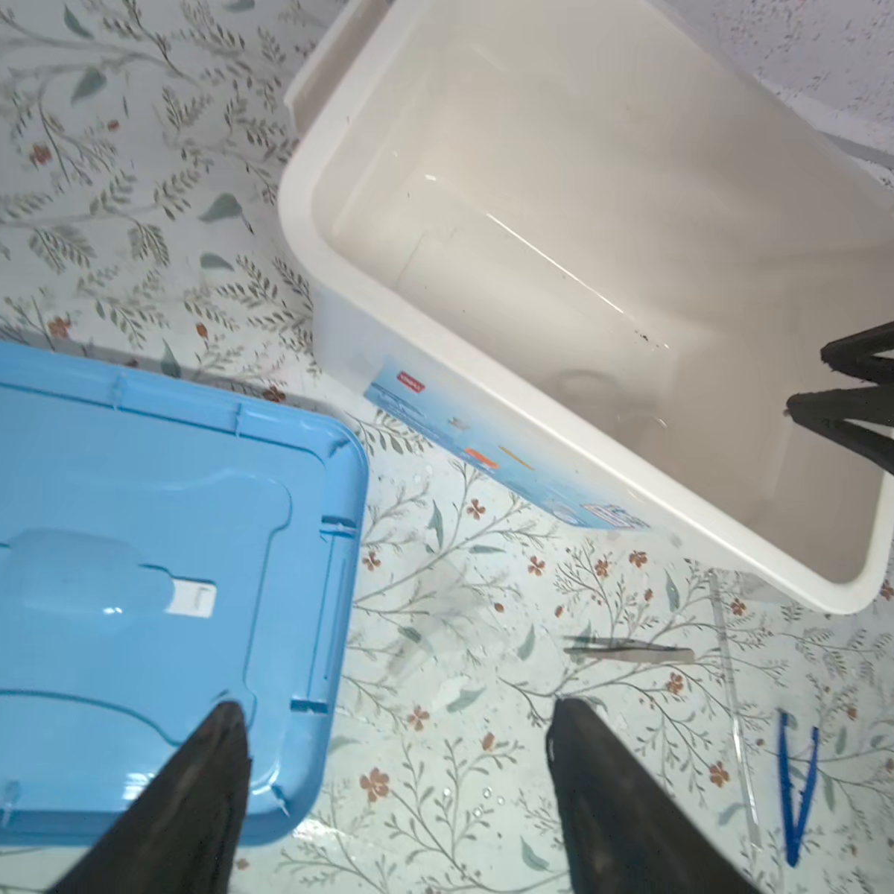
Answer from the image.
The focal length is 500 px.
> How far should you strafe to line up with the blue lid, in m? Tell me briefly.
Maybe 0.21m left.
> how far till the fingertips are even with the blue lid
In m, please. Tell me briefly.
Close to 0.18m.
